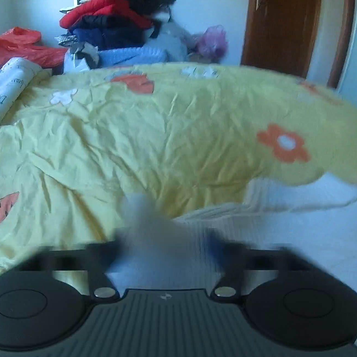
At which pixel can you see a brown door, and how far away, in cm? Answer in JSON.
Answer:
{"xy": [281, 35], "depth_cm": 165.5}

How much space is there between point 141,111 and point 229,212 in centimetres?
21.6

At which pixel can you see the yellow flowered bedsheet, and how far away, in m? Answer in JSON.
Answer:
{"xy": [140, 131], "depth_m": 0.282}

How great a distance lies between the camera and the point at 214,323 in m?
0.05

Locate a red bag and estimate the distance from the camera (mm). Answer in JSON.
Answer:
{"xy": [12, 49], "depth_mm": 438}

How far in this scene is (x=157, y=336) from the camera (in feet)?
0.14

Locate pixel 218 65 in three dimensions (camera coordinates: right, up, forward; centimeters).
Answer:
(11.9, 33.0, 53.2)

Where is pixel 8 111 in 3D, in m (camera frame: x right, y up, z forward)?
(-0.341, 0.141, 0.294)

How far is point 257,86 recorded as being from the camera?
0.44 m

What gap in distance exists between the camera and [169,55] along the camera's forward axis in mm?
634

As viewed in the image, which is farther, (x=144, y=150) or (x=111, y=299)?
(x=144, y=150)

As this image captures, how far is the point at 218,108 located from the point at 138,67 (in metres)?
0.29

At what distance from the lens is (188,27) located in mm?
1682

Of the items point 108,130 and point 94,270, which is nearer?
point 94,270

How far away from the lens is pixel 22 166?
22.1cm

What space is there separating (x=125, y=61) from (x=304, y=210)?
0.68 metres

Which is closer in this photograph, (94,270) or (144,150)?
(94,270)

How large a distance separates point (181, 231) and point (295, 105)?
0.42 meters

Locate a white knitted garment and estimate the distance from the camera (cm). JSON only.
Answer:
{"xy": [292, 233], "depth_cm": 17.8}

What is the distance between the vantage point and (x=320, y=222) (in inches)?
7.38

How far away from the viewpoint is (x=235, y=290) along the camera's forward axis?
61mm
